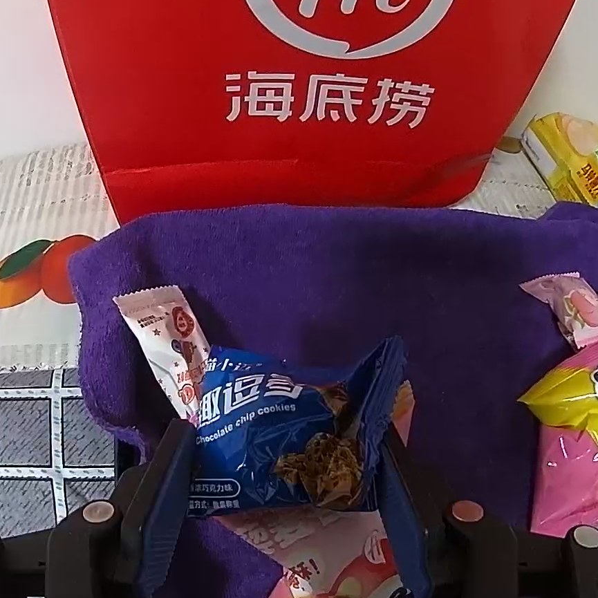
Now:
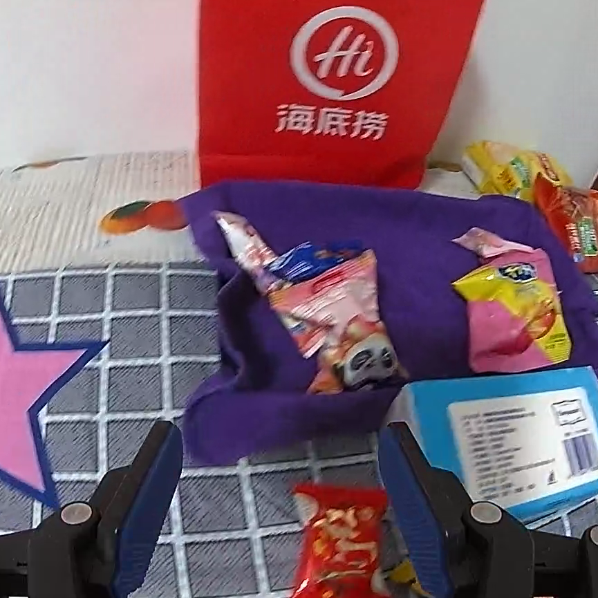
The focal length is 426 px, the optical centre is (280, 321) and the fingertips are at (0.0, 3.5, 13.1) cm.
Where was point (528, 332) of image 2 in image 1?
out of view
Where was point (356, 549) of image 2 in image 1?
out of view
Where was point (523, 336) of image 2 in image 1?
out of view
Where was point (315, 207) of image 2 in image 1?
[301, 259]
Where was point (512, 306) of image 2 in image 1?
out of view
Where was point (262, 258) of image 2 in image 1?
[198, 400]
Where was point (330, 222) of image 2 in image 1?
[328, 284]
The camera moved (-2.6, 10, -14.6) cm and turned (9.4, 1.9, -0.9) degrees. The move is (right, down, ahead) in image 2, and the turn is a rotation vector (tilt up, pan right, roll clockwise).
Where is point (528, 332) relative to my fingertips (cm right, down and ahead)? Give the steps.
Match in image 1: out of view, so can't triangulate
Estimated depth ≈ 28.8 cm
Right of the camera ≈ 19.1 cm
Down from the camera ≈ 0.9 cm
From the fingertips = (right, down, depth) - fingertips = (19.1, 0.9, 28.8) - (0.0, 3.5, 13.1) = (19.1, -2.6, 15.7) cm
Would closing now pinch that exact spot? no
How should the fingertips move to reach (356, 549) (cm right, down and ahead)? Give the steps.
Match in image 1: out of view, so can't triangulate
Estimated depth ≈ 19.7 cm
Right of the camera ≈ 3.9 cm
Down from the camera ≈ 11.9 cm
From the fingertips = (right, down, depth) - fingertips = (3.9, 11.9, 19.7) - (0.0, 3.5, 13.1) = (3.9, 8.4, 6.6) cm
Would closing now pinch that exact spot? no
